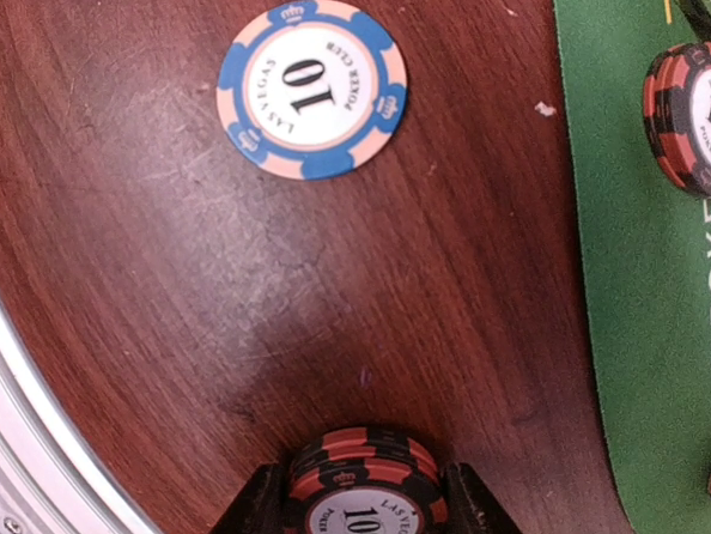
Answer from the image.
point 123,235 distance to camera (centimetres) = 8.6
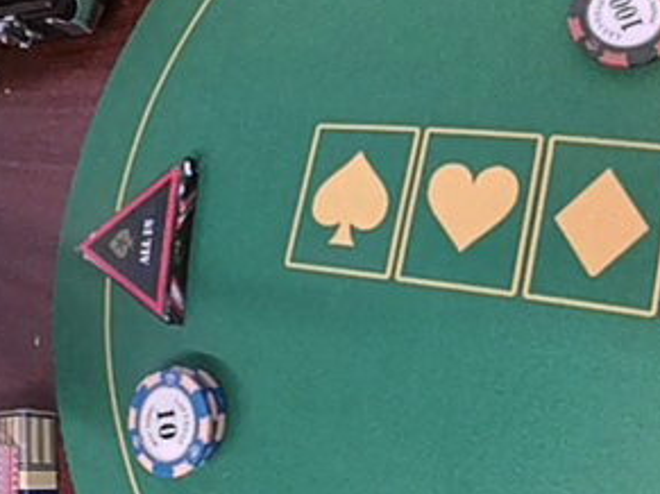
point 128,241 distance to camera (centimetres) = 31.4
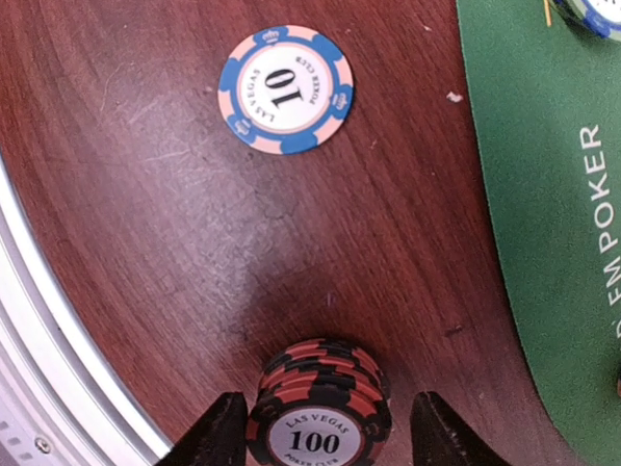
point 232,186 distance to camera (centimetres) = 10.4
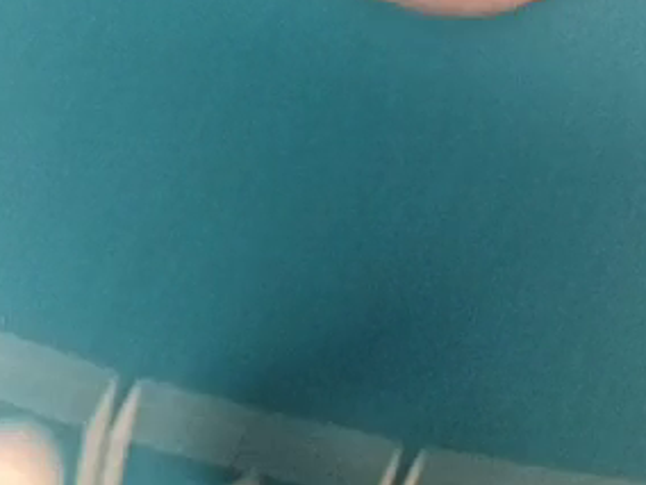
point 635,244 distance to camera (centimetres) = 11.6
